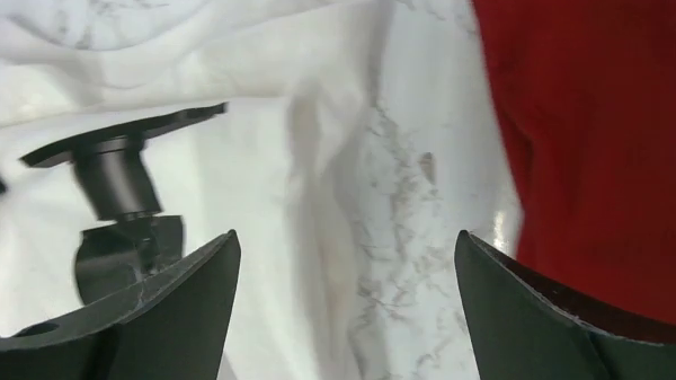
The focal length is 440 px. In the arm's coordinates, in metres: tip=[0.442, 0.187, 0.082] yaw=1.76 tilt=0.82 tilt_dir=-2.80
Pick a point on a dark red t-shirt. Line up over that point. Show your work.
Dark red t-shirt: pixel (613, 94)
Going straight down, the gripper lands at: (370, 220)
Gap right in the picture ≈ 0.097 m
Gap up in the picture ≈ 0.053 m
Picture right, in the arm's axes = (cos(yaw), sin(yaw)) = (cos(1.76), sin(1.76)) = (-0.188, 0.982)
Picture up, in the arm's axes = (-sin(yaw), cos(yaw)) = (-0.982, -0.188)
Move = gap right × picture right + gap up × picture up = 0.097 × (-0.188, 0.982) + 0.053 × (-0.982, -0.188) = (-0.070, 0.085) m
Target = tip + move = (0.442, 0.187) + (-0.070, 0.085) = (0.372, 0.272) m
Distance to move = √((-0.070)² + 0.085²) = 0.110 m
Lined up before the move (within 0.02 m)? 0.110 ≥ 0.02, so no
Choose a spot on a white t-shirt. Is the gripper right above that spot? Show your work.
White t-shirt: pixel (250, 173)
Going straight down, the gripper lands at: (370, 220)
Gap right in the picture ≈ -0.053 m
Gap up in the picture ≈ 0.023 m
Picture right, in the arm's axes = (cos(yaw), sin(yaw)) = (cos(1.76), sin(1.76)) = (-0.188, 0.982)
Picture up, in the arm's axes = (-sin(yaw), cos(yaw)) = (-0.982, -0.188)
Move = gap right × picture right + gap up × picture up = -0.053 × (-0.188, 0.982) + 0.023 × (-0.982, -0.188) = (-0.013, -0.056) m
Target = tip + move = (0.442, 0.187) + (-0.013, -0.056) = (0.429, 0.131) m
Distance to move = √((-0.013)² + (-0.056)²) = 0.057 m
Lined up (within 0.02 m)? 0.057 ≥ 0.02, so no
